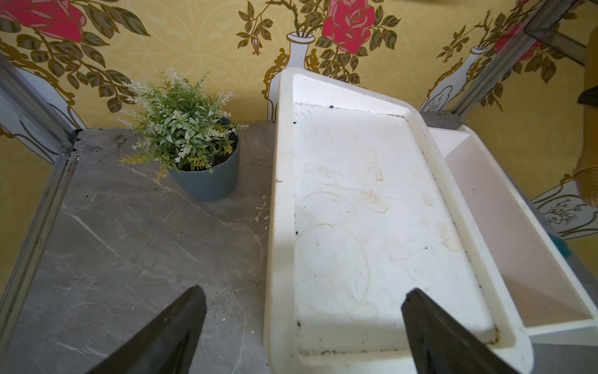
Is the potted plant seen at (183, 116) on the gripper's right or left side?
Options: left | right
left

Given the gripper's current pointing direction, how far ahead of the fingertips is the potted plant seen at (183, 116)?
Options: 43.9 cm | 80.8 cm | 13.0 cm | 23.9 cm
23.9 cm

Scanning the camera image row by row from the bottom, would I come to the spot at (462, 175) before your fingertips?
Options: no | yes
no

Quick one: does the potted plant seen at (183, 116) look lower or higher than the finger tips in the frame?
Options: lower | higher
higher

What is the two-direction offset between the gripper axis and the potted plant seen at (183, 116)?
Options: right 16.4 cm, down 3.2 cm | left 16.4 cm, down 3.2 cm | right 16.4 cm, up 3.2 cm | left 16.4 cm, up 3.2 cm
left 16.4 cm, up 3.2 cm

